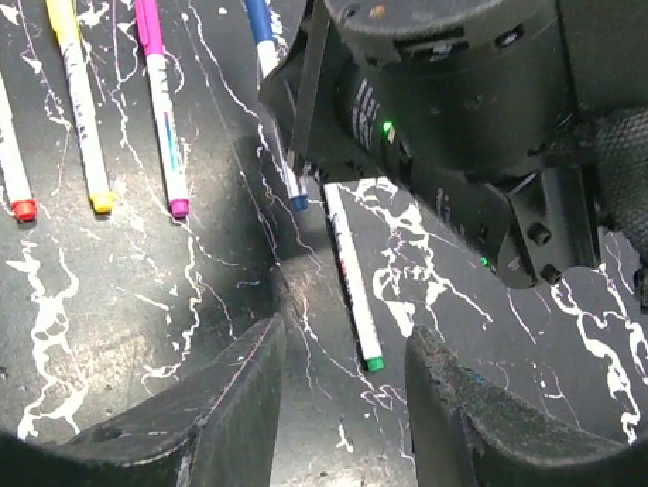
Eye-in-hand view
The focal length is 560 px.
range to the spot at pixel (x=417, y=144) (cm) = 14.0
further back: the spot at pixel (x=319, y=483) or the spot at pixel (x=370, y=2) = spot at pixel (x=319, y=483)
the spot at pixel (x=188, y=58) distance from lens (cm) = 34.9
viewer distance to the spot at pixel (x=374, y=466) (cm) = 30.4
